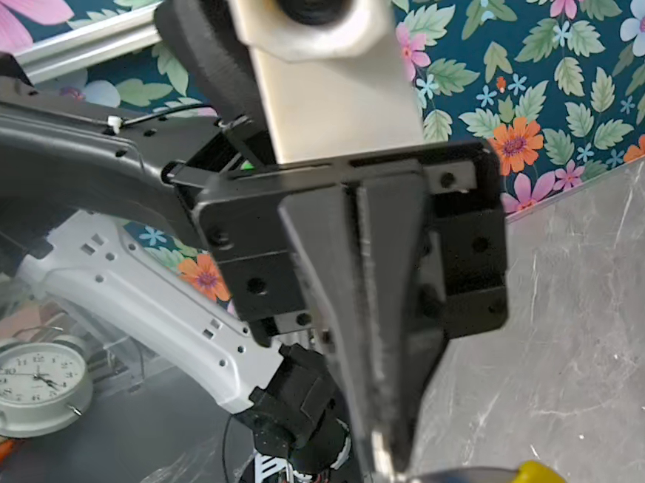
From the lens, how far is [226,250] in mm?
183

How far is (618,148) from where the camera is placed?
0.790 metres

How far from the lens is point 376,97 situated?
0.170m

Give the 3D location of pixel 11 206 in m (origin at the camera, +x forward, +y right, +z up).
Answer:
(0.447, -0.199, 0.020)

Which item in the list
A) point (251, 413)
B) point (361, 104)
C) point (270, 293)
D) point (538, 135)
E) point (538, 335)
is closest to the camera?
point (361, 104)

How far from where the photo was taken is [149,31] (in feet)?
2.151

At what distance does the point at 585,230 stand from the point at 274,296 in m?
0.611

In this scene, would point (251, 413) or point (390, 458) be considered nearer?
point (390, 458)

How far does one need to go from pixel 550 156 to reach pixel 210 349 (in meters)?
0.605

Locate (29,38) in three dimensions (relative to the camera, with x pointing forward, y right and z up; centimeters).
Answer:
(67.9, -28.3, 19.7)

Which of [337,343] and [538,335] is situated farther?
[538,335]

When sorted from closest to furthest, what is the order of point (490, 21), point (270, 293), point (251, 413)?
point (270, 293) < point (251, 413) < point (490, 21)

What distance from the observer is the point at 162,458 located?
0.704 meters

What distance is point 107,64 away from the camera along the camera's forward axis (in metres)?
0.695

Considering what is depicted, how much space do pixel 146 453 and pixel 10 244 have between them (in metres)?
0.365

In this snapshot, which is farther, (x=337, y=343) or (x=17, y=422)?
(x=17, y=422)

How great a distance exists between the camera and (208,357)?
48.5 centimetres

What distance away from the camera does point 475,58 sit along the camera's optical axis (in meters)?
0.709

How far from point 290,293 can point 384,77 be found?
0.262 feet

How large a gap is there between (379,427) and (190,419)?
2.171 feet

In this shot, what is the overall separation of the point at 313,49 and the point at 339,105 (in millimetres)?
33

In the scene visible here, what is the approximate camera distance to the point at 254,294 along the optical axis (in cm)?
19.5

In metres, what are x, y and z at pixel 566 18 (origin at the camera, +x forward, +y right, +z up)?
(0.681, 0.352, 0.314)
